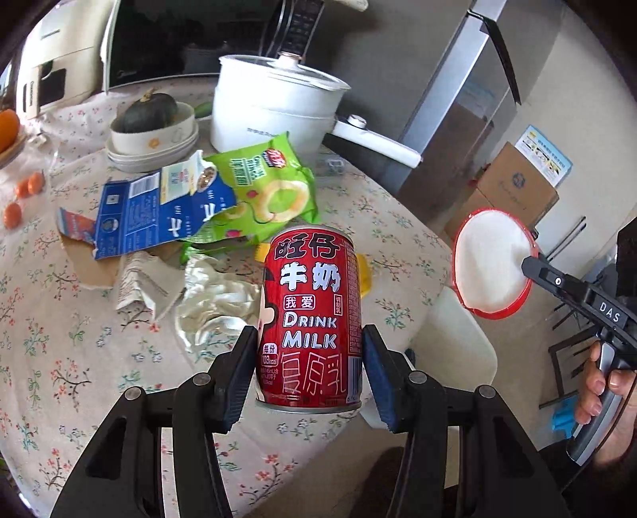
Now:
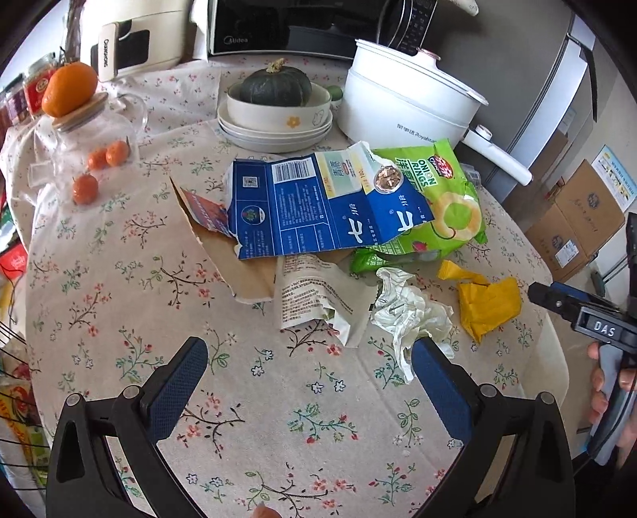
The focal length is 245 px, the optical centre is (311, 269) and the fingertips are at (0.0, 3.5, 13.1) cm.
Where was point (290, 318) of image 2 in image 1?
[121, 300]
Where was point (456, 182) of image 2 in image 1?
[287, 170]
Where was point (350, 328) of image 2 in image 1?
[156, 306]
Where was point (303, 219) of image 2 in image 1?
[142, 223]
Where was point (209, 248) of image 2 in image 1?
[70, 251]
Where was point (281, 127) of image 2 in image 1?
[145, 149]
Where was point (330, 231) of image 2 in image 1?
[157, 230]
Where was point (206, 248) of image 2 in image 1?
[68, 251]
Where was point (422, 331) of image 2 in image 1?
[205, 306]
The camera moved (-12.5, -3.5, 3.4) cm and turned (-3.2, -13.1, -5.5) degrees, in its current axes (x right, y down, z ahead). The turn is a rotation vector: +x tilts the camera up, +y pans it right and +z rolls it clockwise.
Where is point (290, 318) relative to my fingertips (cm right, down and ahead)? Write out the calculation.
In image 1: (121, 300)
Lens distortion: too large to triangulate
Estimated depth ≈ 19.1 cm
Right of the camera = (x − centre x) × depth ÷ focal length = (290 − 311) × 19.1 ÷ 245 = -1.6 cm
Down from the camera = (y − centre y) × depth ÷ focal length = (318 − 269) × 19.1 ÷ 245 = 3.8 cm
Offset = (right, down, depth) − fingertips = (-1.6, 3.8, 19.1) − (0.0, 3.5, 13.1) = (-1.6, 0.3, 6.0) cm
Would the fingertips close on that exact spot? no
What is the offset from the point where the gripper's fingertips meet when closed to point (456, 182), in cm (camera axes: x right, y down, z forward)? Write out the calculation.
In image 1: (287, 170)
Lens distortion: too large to triangulate
Estimated depth ≈ 23.9 cm
Right of the camera ≈ 17.1 cm
Down from the camera ≈ -10.2 cm
Offset = (right, down, depth) − fingertips = (17.1, -10.2, 23.9) − (0.0, 3.5, 13.1) = (17.1, -13.7, 10.8) cm
Would the fingertips close on that exact spot? no
